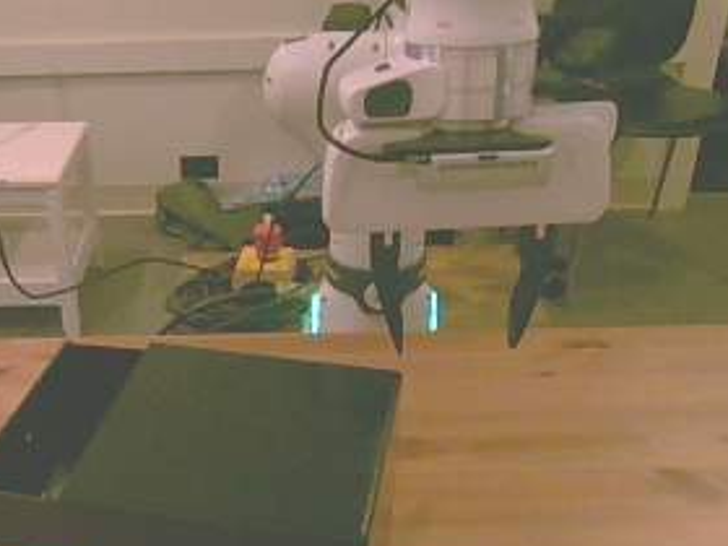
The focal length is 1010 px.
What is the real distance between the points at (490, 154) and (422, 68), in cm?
7.8
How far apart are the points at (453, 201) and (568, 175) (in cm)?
7.7
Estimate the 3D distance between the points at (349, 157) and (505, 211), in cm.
11.6
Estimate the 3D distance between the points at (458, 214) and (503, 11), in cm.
13.5
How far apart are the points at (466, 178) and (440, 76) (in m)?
0.077
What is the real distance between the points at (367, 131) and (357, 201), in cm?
5.0
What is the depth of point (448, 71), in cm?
63.6
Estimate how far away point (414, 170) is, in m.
0.689
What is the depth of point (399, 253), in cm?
72.0
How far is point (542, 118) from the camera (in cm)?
67.1
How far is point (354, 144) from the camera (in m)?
0.671
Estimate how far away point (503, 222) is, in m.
0.702
